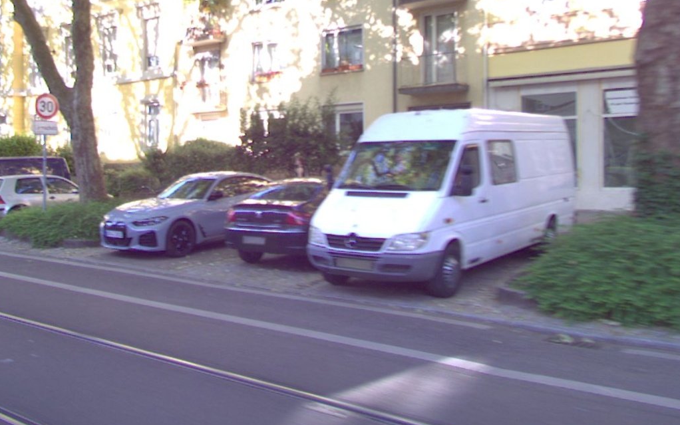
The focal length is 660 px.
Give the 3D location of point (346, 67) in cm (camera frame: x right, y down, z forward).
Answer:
(19, -509, 2384)

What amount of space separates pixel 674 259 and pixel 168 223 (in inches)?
305

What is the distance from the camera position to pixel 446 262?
8513 millimetres

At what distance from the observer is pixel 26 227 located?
13.8 meters

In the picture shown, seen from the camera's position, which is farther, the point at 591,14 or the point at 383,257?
the point at 591,14

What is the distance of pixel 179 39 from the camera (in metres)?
28.4

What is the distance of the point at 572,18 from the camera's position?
64.8 feet

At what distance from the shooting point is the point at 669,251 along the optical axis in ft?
25.3

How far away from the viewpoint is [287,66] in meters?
25.3

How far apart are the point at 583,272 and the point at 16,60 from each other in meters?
35.3

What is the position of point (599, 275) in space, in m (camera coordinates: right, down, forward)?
(2.78, 0.65, 7.74)

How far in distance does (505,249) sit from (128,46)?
25.1m

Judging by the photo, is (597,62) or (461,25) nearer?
(597,62)

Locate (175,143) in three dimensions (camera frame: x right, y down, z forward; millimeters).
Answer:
(-7280, -2966, 28620)

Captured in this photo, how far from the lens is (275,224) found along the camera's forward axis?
10.4 meters

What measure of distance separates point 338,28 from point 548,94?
25.7ft

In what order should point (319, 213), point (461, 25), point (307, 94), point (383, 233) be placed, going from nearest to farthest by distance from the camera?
point (383, 233) < point (319, 213) < point (461, 25) < point (307, 94)

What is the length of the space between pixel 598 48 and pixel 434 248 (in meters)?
13.6

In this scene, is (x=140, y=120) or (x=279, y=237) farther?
(x=140, y=120)

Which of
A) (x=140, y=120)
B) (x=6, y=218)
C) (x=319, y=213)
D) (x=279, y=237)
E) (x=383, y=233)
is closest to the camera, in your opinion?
(x=383, y=233)

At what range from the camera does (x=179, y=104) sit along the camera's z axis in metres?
28.6

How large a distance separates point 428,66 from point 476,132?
13349 mm

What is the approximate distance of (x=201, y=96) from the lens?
26715 mm
